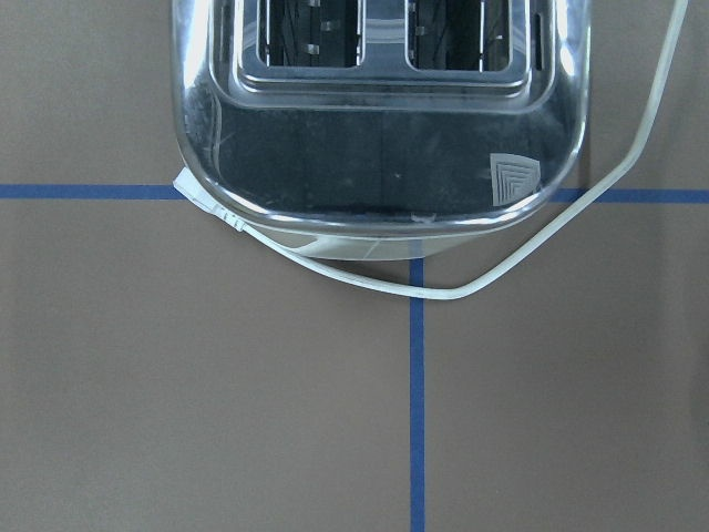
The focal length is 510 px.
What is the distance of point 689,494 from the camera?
362 mm

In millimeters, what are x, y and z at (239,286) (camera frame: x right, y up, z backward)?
(-81, -13, -364)

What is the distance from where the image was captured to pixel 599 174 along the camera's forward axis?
14.65 inches

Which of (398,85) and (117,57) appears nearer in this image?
(398,85)

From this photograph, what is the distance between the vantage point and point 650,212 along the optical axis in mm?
371

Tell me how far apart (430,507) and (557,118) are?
0.28 metres

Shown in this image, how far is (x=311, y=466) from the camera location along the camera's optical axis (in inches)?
14.13

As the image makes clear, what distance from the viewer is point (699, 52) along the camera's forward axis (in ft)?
1.24

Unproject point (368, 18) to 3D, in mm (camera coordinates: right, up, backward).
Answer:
(5, 92, -189)

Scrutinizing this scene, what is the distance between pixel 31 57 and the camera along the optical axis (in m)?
0.37

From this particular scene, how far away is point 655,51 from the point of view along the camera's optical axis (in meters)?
0.38

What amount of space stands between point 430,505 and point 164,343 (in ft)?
0.72

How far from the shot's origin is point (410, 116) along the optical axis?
0.607 ft

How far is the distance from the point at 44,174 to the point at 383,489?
328 millimetres

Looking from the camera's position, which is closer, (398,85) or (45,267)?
(398,85)

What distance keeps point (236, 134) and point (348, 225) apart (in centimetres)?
5.1

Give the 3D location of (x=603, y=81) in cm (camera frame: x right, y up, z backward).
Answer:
(18.2, 13.7, -37.5)

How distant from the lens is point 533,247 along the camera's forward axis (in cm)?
36.6

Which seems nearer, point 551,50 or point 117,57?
point 551,50

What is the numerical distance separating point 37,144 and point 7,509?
0.26m

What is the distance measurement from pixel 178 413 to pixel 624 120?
382mm
